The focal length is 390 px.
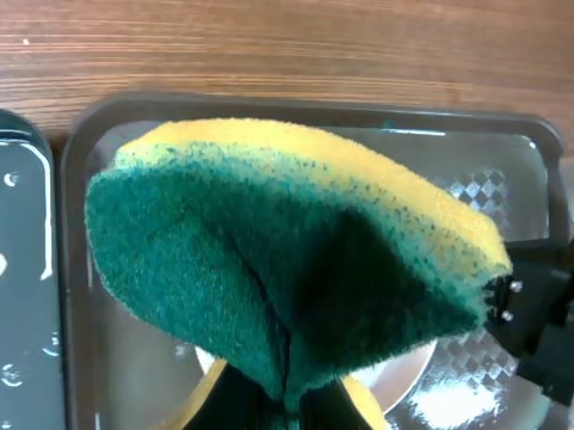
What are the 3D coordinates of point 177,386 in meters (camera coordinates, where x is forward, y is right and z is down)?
(0.250, -0.071, 0.112)

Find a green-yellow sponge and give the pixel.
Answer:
[281,258]

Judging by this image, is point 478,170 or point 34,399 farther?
point 478,170

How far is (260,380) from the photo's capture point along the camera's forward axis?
0.068 metres

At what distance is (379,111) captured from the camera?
29.0 cm

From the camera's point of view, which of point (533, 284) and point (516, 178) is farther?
point (516, 178)

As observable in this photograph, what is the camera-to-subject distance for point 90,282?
0.234 meters

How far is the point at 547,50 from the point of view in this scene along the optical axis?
0.362 meters

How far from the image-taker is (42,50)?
230mm

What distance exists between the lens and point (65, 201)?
0.220 meters

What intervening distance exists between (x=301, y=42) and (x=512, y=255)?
0.202 metres

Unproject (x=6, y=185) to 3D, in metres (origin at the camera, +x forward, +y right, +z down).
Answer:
(0.217, -0.160, -0.017)

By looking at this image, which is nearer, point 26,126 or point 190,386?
point 26,126

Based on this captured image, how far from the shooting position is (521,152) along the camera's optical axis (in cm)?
34.8

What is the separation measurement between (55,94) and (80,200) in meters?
0.066

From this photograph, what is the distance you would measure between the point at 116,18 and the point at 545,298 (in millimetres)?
306

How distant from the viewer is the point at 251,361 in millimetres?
66

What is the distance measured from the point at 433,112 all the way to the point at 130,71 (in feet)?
0.734
